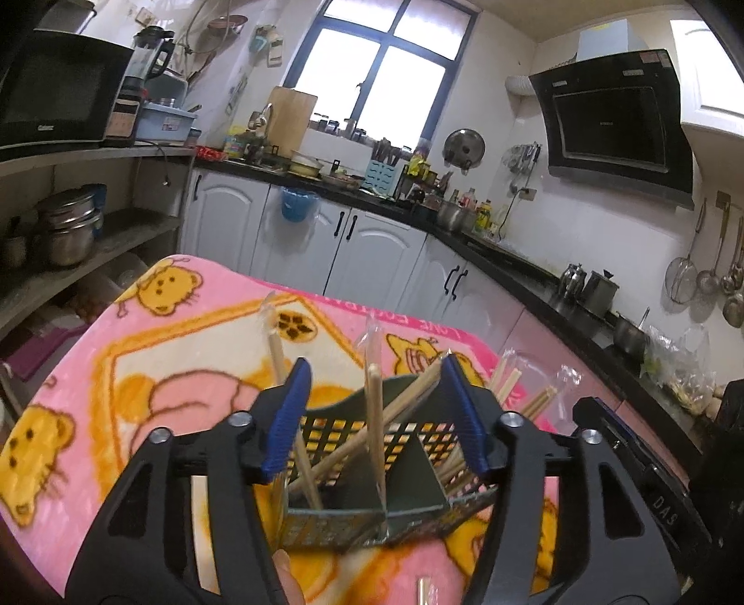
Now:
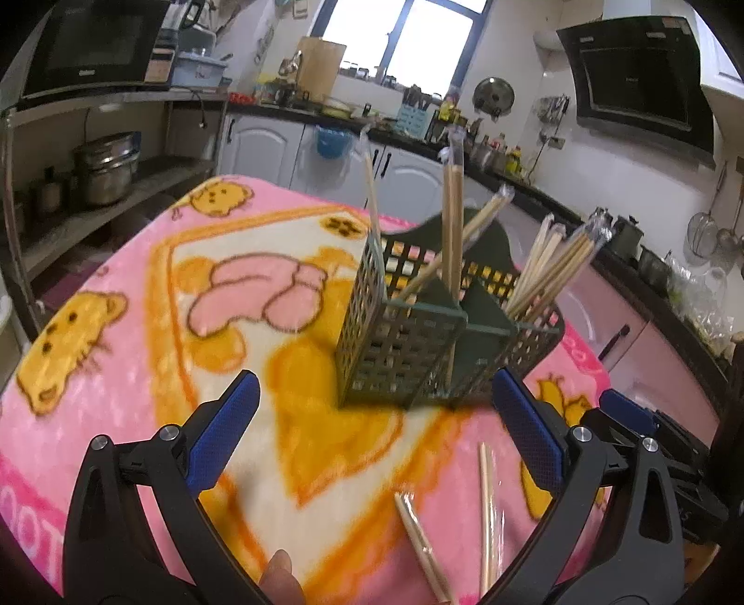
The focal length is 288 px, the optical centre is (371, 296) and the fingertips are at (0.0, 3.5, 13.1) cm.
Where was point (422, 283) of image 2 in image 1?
[348, 454]
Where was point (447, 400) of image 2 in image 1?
[385, 543]
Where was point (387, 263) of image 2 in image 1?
[310, 435]
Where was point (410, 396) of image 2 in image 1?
[345, 545]
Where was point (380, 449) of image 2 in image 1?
[315, 591]
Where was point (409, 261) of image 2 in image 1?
[334, 432]
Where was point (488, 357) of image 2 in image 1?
[421, 520]
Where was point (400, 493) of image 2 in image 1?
out of view
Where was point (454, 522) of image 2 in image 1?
out of view
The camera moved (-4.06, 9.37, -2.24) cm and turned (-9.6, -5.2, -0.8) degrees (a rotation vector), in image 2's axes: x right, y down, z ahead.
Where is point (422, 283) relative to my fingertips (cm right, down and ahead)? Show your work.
Same point in image 1: (348, 454)
Lens distortion: too large to triangulate
Depth by eye ≈ 22.9 cm
Right of the camera = (x − centre x) × depth ÷ focal length = (422 − 371) × 22.9 ÷ 288 = 4.1 cm
Down from the camera = (y − centre y) × depth ÷ focal length = (283 − 296) × 22.9 ÷ 288 = -1.0 cm
Offset = (right, down, depth) − fingertips = (4.1, -1.0, 22.9) − (0.0, 3.5, 13.1) = (4.1, -4.5, 9.8) cm
Between the fingers? no
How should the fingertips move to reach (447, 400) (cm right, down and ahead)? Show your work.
Same point in image 1: (385, 543)
Lens distortion: too large to triangulate
Depth by eye ≈ 24.0 cm
Right of the camera ≈ 6.9 cm
Down from the camera ≈ 9.4 cm
Offset = (right, down, depth) − fingertips = (6.9, 9.4, 24.0) − (0.0, 3.5, 13.1) = (6.9, 5.9, 10.9) cm
Between the fingers? no
